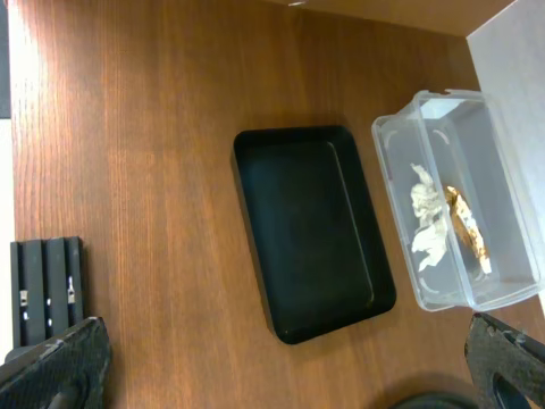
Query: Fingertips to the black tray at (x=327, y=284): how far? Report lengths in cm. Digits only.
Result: 42.0
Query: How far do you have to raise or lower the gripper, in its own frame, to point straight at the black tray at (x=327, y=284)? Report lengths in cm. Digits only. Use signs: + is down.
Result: 24.8
